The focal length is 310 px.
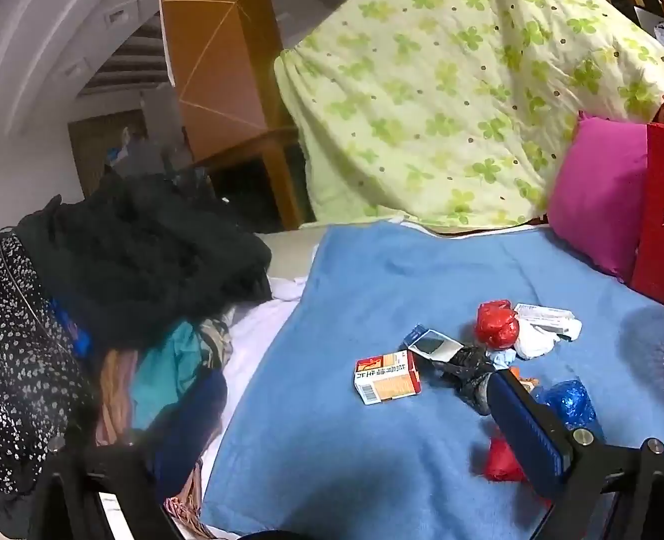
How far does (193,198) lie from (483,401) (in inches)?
40.79

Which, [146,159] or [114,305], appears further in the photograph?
[146,159]

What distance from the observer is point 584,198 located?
0.497 m

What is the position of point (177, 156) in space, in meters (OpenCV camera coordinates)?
(-2.298, -1.669, 3.889)

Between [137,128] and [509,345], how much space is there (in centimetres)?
493.2

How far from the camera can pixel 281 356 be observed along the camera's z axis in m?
0.552

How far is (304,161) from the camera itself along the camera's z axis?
1.203 meters

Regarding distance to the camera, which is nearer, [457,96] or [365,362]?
[365,362]

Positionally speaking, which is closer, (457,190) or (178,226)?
(178,226)

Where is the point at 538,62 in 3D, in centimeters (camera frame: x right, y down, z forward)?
(60.0, -63.9, 60.5)

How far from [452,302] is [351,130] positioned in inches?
30.24

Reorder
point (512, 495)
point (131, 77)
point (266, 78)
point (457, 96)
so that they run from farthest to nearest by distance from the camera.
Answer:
point (131, 77) > point (266, 78) > point (457, 96) > point (512, 495)

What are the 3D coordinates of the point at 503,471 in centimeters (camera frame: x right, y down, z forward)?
(16.0, 19.2, 21.2)

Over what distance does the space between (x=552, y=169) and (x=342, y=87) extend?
813 mm

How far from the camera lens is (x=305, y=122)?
1.106m

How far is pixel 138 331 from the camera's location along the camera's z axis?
509 mm

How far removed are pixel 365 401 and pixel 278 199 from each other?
887mm

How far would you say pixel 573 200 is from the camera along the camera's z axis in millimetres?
545

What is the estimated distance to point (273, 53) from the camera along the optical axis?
1.049m

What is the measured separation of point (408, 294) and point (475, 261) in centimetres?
19.3

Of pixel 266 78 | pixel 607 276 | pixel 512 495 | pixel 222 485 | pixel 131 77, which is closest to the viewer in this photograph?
pixel 512 495

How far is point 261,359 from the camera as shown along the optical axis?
558 mm

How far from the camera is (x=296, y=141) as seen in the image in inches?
45.27
